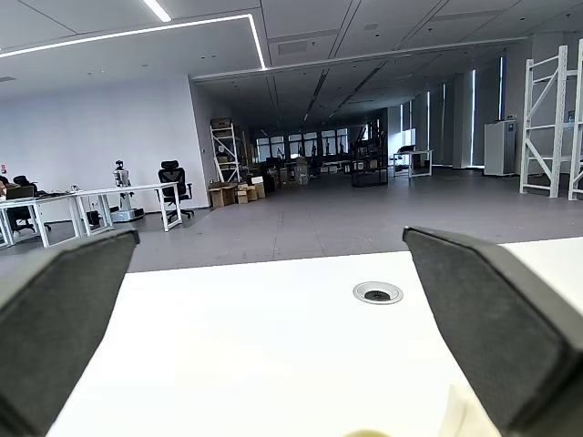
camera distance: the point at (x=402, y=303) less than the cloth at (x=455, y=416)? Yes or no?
no

